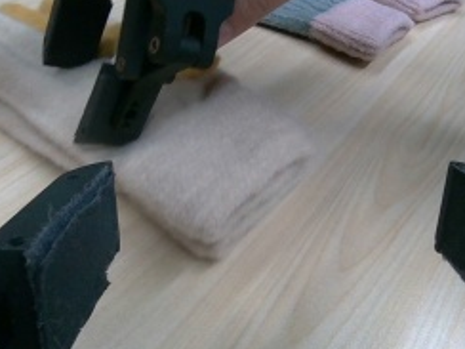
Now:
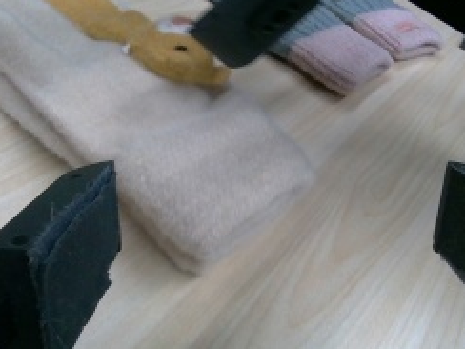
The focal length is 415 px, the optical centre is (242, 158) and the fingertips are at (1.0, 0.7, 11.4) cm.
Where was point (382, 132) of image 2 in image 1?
[410, 91]
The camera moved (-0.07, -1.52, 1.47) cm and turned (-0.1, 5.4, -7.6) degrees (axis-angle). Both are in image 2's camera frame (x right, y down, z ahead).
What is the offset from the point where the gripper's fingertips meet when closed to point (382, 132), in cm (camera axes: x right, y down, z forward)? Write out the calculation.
In image 1: (410, 91)
Lens distortion: small
Without the rotation = (410, 91) rotated by (0.1, -5.4, 7.6) degrees = (373, 112)
Shift in y = 112 − 132 = -20 px
Pixels from centre = 112 − 158 = -46 px
Depth = (focal length × move down − pixels from centre × move ahead) / shift = (415 × (-1.52) − (-46) × 1.47) / (-20) = (-630.8 − (-67.62)) / (-20) = -563.18 / (-20) = 28.2 cm
Right of the camera = (x − centre x) × depth / focal length = (382 − 242) × 28.2 / 415 = 9.5 cm
Down from the camera = (y − centre y) × depth / focal length = (132 − 158) × 28.2 / 415 = -1.8 cm
From the fingertips = (right, down, depth) − fingertips = (9.5, -1.8, 28.2) − (1.0, 0.7, 11.4) = (8.5, -2.5, 16.8) cm
Would closing now pinch that exact spot? no
